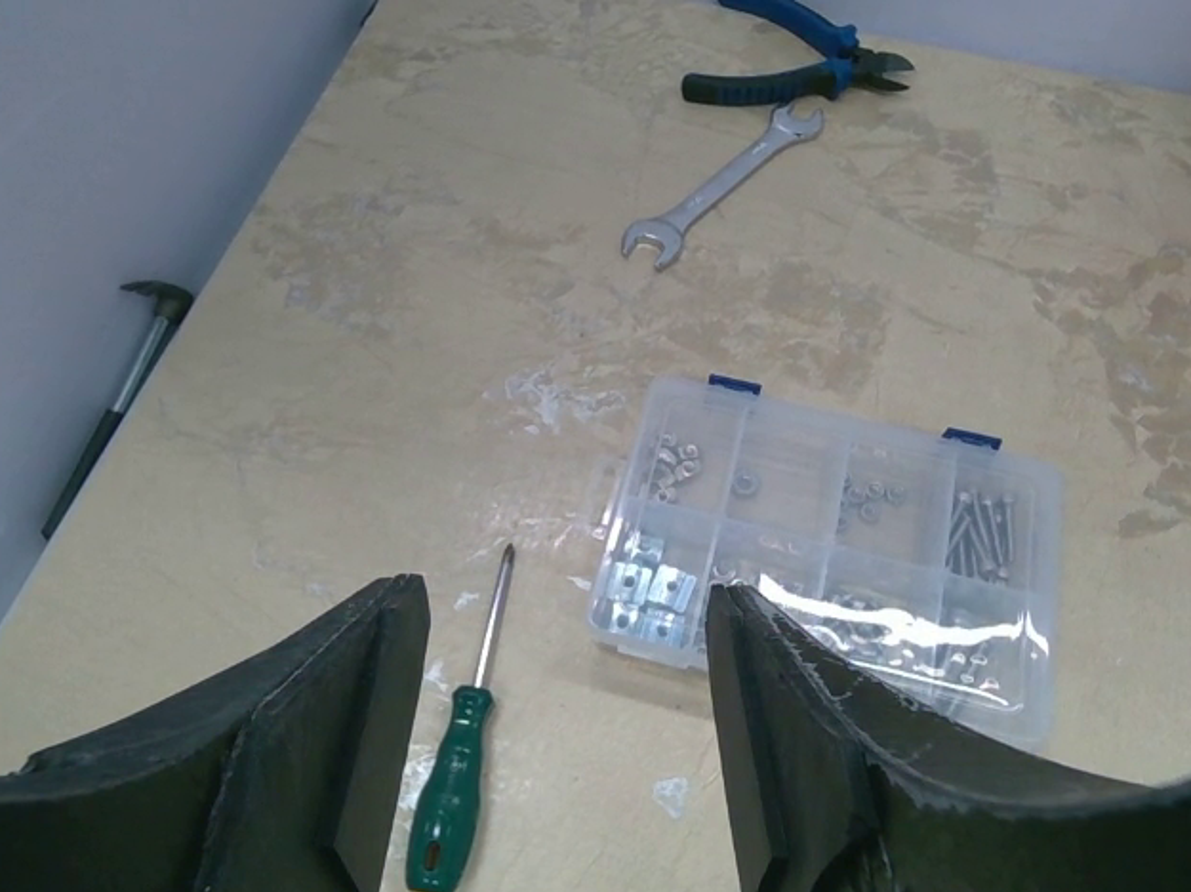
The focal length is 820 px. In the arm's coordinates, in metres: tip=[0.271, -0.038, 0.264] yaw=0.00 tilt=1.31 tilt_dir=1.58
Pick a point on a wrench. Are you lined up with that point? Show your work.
Wrench: pixel (660, 229)
Going straight down, the gripper lands at: (597, 768)
Gap right in the image: about 0.036 m
Gap up in the image: about 0.305 m
Image right, in the arm's axes = (cos(yaw), sin(yaw)) = (cos(0.00), sin(0.00)) = (1.000, 0.000)
Image up, in the arm's axes = (-sin(yaw), cos(yaw)) = (0.000, 1.000)
Move = gap right * image right + gap up * image up = 0.036 * (1.000, 0.000) + 0.305 * (0.000, 1.000) = (0.036, 0.305) m
Target = tip + move = (0.271, -0.038) + (0.036, 0.305) = (0.307, 0.267) m
Length of the move = sqrt(0.036^2 + 0.305^2) = 0.307 m
Lined up (within 0.02 m)? 0.307 >= 0.02, so no
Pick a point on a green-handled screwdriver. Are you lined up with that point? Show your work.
Green-handled screwdriver: pixel (446, 801)
Going straight down, the gripper lands at: (597, 768)
Gap right in the image: about -0.063 m
Gap up in the image: about -0.016 m
Image right, in the arm's axes = (cos(yaw), sin(yaw)) = (cos(0.00), sin(0.00)) = (1.000, 0.000)
Image up, in the arm's axes = (-sin(yaw), cos(yaw)) = (0.000, 1.000)
Move = gap right * image right + gap up * image up = -0.063 * (1.000, 0.000) + (-0.016) * (0.000, 1.000) = (-0.063, -0.016) m
Target = tip + move = (0.271, -0.038) + (-0.063, -0.016) = (0.208, -0.054) m
Length of the move = sqrt((-0.063)^2 + (-0.016)^2) = 0.065 m
Lined up (within 0.02 m)? 0.065 >= 0.02, so no
